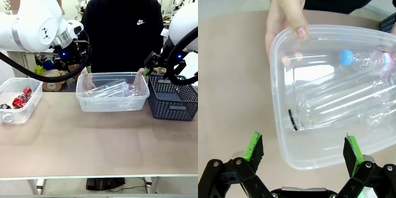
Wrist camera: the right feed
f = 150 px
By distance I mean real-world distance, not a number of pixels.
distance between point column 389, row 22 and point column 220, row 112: 58.2 cm.
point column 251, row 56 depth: 35.5 cm.
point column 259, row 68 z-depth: 36.1 cm.
